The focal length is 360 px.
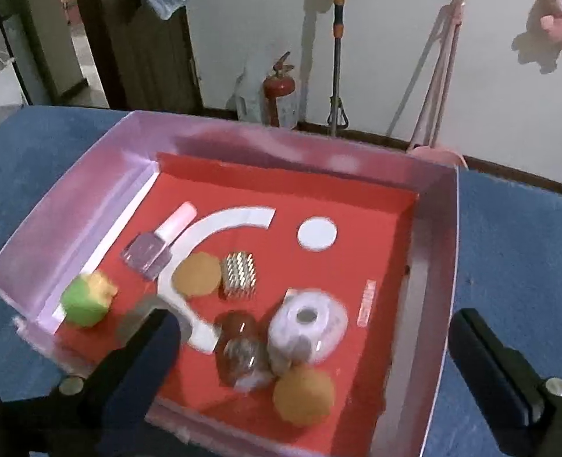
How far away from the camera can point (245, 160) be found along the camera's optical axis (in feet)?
1.074

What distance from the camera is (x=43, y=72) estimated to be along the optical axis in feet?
6.049

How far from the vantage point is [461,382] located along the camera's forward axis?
212 mm

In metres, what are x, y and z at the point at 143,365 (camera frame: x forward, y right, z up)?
(0.084, -0.036, -0.036)

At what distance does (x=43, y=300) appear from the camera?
0.271 m

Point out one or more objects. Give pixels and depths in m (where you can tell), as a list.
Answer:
- small clear jar (242, 354)
- orange disc (196, 275): 0.268 m
- nail polish bottle (155, 243): 0.286 m
- tray (434, 275)
- gold studded cylinder (240, 275): 0.259 m

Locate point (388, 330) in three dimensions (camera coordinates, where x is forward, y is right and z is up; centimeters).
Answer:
(24.0, 7.6, -7.4)

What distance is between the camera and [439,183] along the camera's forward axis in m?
0.262

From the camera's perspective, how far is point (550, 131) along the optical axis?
3.497ft

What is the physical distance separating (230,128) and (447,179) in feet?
0.625

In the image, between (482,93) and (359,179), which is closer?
(359,179)

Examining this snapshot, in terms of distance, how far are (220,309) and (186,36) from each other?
147.6 centimetres

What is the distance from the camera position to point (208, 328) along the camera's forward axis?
0.841 ft

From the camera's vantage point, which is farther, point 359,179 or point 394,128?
point 394,128

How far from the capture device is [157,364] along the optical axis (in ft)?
0.298

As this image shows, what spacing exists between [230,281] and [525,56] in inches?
49.71

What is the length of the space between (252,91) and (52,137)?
42.91 inches

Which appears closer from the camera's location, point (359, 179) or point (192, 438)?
point (192, 438)
